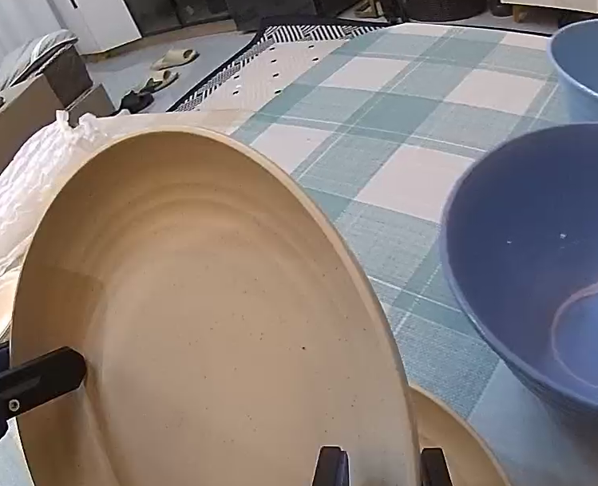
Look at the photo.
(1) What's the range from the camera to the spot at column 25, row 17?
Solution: I'd estimate 340.8 centimetres.
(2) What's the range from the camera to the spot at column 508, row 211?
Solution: I'd estimate 27.0 centimetres.
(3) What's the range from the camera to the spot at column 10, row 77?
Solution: I'd estimate 170.8 centimetres.
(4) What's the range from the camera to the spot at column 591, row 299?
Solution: I'd estimate 27.7 centimetres.
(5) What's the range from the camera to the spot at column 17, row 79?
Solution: I'd estimate 169.9 centimetres.
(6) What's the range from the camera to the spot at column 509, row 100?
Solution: I'd estimate 47.7 centimetres.
